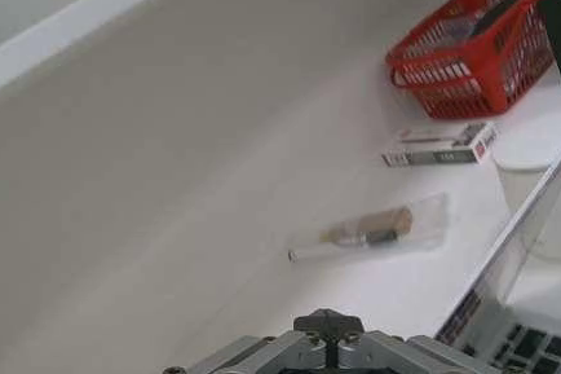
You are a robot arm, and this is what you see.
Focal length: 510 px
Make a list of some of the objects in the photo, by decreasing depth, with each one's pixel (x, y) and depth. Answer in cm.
1. small white box: [464, 143]; 61.0 cm
2. clear plastic packet: [423, 224]; 55.2 cm

